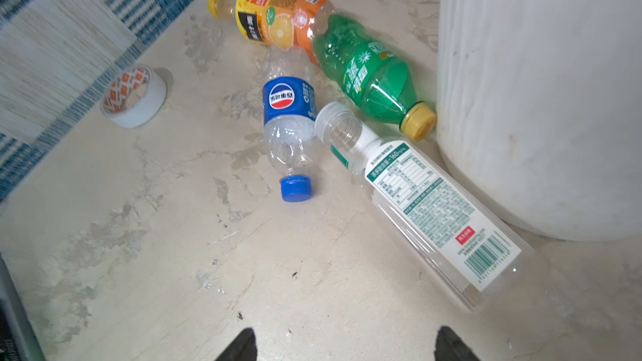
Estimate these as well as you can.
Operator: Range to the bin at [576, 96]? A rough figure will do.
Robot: 10 centimeters from the camera.
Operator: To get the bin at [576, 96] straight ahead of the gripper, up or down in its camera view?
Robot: Up, in the image.
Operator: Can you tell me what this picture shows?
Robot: Several plastic bottles and a roll of tape lie on a pale, scuffed floor beside a large white rounded container, with dark gripper tips at the bottom edge.
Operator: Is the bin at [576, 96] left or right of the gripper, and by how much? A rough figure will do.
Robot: Estimate: 9 centimeters to the right.
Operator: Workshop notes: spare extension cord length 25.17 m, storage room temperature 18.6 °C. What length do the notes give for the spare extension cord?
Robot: The notes give its length as 25.17 m.
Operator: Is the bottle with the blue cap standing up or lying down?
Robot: It is lying down on its side.
